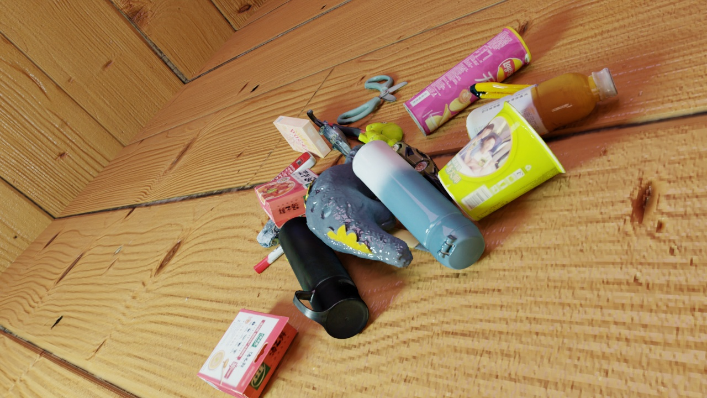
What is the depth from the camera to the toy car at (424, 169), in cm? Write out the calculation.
Opposite edges: (392, 145), (452, 199)
Physical span across the view ≈ 11.8 cm
Span in the image = √((452 - 392)² + (199 - 145)²) = 81 px
Focal length ≈ 510 px
Depth = focal length × physical span / span in the image = 510 × 11.8 / 81 = 74.3 cm
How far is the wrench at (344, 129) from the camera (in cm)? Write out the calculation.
Opposite edges: (306, 114), (359, 134)
Physical span across the view ≈ 11.8 cm
Span in the image = √((359 - 306)² + (134 - 114)²) = 57 px
Depth = focal length × physical span / span in the image = 510 × 11.8 / 57 = 105.6 cm
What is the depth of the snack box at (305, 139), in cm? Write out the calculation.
Opposite edges: (287, 116), (320, 157)
Physical span across the view ≈ 11.5 cm
Span in the image = √((320 - 287)² + (157 - 116)²) = 53 px
Depth = focal length × physical span / span in the image = 510 × 11.5 / 53 = 110.7 cm
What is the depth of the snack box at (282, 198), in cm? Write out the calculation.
Opposite edges: (258, 200), (318, 176)
Physical span across the view ≈ 11.7 cm
Span in the image = √((318 - 258)² + (200 - 176)²) = 65 px
Depth = focal length × physical span / span in the image = 510 × 11.7 / 65 = 91.8 cm
